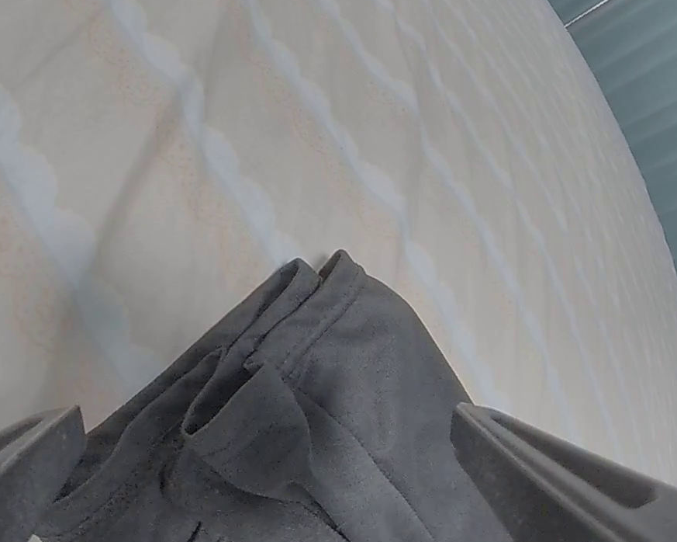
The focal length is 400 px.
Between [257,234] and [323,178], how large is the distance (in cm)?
5.3

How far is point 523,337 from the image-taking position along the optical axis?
0.972ft

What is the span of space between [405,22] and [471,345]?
26.3cm

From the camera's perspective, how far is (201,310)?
0.14 meters

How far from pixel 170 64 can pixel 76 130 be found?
0.06m

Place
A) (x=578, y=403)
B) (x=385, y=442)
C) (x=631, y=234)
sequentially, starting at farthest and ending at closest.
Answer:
(x=631, y=234) > (x=578, y=403) > (x=385, y=442)

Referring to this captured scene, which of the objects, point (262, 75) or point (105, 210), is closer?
point (105, 210)

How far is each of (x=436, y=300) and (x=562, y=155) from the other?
370 millimetres

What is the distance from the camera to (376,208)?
0.725 feet

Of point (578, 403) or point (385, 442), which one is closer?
point (385, 442)

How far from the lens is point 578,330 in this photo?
377mm

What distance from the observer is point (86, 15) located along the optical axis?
13.1cm

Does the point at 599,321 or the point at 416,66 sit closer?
the point at 416,66

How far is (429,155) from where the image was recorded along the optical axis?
0.27m

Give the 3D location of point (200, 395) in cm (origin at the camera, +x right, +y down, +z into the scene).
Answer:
(-4.7, 4.4, 13.3)

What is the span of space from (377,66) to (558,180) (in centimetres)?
29.0

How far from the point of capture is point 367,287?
7.35 inches

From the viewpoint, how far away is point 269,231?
0.564ft

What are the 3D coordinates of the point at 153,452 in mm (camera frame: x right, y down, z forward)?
(-59, 62, 121)

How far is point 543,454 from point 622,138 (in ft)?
3.94

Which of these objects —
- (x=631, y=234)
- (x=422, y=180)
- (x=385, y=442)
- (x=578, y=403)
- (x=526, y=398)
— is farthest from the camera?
(x=631, y=234)

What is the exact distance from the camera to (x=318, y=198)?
19.6 cm

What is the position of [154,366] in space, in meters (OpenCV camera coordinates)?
(-0.062, 0.034, 0.129)
